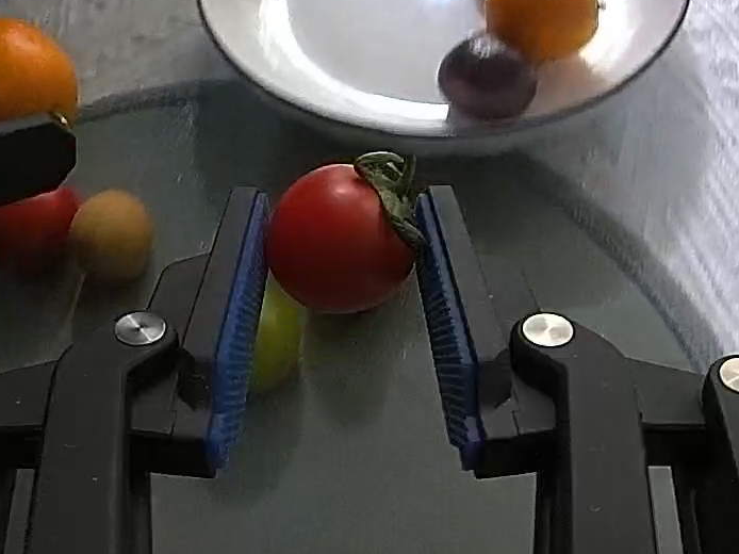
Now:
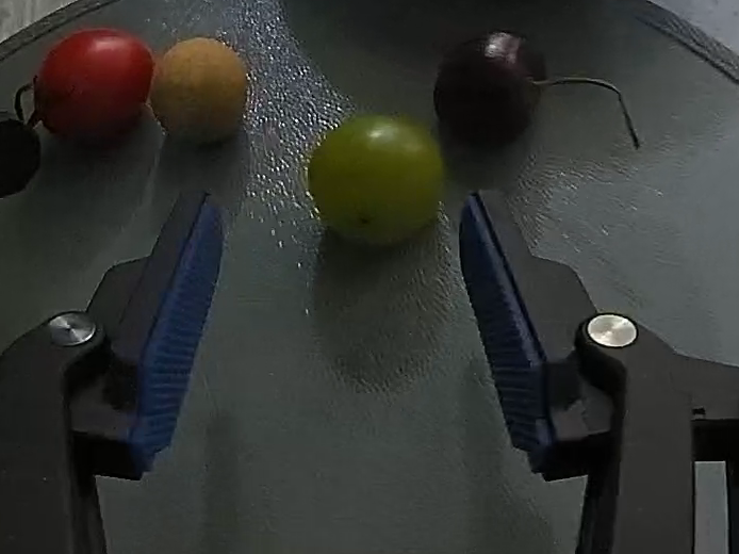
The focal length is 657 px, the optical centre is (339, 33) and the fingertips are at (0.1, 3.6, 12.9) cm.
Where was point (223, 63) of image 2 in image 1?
[130, 216]
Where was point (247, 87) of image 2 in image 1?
[152, 237]
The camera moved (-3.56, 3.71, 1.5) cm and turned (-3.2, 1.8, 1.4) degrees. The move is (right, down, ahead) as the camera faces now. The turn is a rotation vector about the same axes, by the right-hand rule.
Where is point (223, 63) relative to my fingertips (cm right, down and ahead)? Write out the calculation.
Same point in image 1: (130, 216)
Lens distortion: too large to triangulate
Depth ~ 16.1 cm
Right of the camera = (x - centre x) * depth / focal length = (223 - 339) * 16.1 / 657 = -2.8 cm
Down from the camera = (y - centre y) * depth / focal length = (63 - 33) * 16.1 / 657 = 0.7 cm
Offset = (right, down, depth) - fingertips = (-2.8, 0.7, 16.1) - (0.1, 3.6, 12.9) = (-2.9, -2.9, 3.2) cm
If I closed now, would that point be between the fingertips? no
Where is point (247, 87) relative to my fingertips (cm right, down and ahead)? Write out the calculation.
Same point in image 1: (152, 237)
Lens distortion: too large to triangulate
Depth ~ 16.3 cm
Right of the camera = (x - centre x) * depth / focal length = (247 - 339) * 16.3 / 657 = -2.3 cm
Down from the camera = (y - centre y) * depth / focal length = (87 - 33) * 16.3 / 657 = 1.3 cm
Offset = (right, down, depth) - fingertips = (-2.3, 1.3, 16.3) - (0.1, 3.6, 12.9) = (-2.4, -2.3, 3.4) cm
If I closed now, would that point be between the fingertips? no
